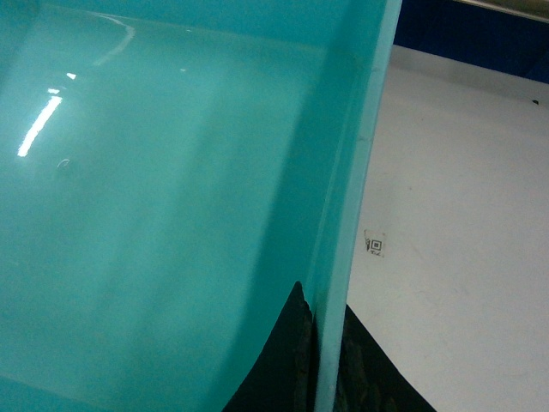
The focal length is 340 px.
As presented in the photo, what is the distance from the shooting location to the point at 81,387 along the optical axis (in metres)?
0.158

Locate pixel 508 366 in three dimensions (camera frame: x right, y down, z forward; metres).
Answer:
(0.163, 0.109, 0.245)

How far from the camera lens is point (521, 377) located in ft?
0.795

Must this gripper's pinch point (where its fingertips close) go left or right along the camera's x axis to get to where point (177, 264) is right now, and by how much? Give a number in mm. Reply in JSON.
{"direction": "left", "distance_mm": 62}

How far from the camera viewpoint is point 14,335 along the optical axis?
169 mm

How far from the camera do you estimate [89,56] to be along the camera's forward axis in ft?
0.705

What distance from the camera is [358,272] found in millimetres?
265

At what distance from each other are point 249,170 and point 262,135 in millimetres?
22

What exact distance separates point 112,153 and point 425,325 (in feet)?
0.788

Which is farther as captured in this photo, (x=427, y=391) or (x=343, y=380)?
(x=427, y=391)

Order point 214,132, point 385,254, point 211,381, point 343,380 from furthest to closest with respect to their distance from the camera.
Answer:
point 385,254 > point 214,132 > point 211,381 > point 343,380

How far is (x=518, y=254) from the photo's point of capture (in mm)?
282

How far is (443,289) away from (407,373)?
0.230ft

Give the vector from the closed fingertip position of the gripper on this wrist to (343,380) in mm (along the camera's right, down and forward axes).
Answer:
(3, 10, -34)

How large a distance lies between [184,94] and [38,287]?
0.430ft

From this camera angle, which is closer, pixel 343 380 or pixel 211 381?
pixel 343 380

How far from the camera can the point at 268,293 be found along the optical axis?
0.547 feet

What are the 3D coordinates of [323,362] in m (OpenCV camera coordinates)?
(0.009, 0.031, 0.071)

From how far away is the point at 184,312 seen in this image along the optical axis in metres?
0.168

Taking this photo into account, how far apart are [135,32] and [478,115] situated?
316 mm

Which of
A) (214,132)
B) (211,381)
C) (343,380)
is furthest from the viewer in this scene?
(214,132)

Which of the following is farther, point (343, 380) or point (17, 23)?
point (17, 23)

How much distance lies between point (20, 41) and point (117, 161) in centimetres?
11.2

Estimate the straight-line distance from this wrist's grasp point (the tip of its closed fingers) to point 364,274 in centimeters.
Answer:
17.5

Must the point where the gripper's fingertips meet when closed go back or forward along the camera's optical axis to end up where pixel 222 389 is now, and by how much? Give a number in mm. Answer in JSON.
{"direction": "forward", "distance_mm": 55}

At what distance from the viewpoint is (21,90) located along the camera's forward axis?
0.691 feet

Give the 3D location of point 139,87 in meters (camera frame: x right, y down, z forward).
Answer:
(-0.085, -0.076, 0.206)
